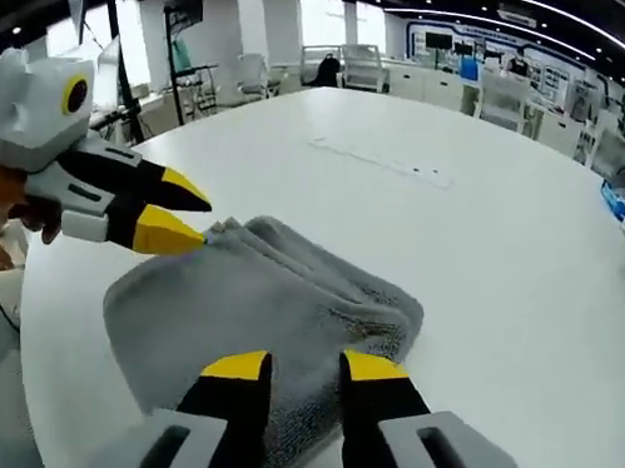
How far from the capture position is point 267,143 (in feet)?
1.641

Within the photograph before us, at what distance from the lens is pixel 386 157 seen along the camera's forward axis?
0.428 metres

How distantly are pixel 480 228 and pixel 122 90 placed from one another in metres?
1.094

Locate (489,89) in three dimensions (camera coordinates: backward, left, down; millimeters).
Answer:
(-1761, -1656, -1326)

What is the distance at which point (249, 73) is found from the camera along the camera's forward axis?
2.967 metres

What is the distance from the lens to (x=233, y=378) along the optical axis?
82 mm

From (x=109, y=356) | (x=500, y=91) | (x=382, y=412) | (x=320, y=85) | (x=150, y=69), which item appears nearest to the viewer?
(x=382, y=412)

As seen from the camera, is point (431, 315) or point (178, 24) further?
point (178, 24)

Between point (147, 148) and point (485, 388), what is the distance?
2.627 feet

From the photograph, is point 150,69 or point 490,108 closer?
point 490,108

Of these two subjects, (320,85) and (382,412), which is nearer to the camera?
(382,412)

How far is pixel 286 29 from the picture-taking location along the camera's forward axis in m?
3.514

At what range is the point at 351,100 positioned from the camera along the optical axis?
809 mm

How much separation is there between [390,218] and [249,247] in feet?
0.526

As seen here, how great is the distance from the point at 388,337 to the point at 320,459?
0.303 ft

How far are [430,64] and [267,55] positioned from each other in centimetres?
355.0

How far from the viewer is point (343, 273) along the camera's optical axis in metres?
0.211

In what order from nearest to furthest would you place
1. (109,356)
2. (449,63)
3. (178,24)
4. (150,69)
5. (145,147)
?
(109,356)
(145,147)
(178,24)
(150,69)
(449,63)

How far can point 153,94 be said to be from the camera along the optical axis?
2.108m

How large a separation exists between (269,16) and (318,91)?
12.319 feet

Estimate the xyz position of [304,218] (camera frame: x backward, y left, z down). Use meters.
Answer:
(-0.298, 0.008, -0.018)

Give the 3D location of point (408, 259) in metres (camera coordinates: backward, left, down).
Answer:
(-0.243, -0.093, 0.025)

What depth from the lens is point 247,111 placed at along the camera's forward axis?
757mm
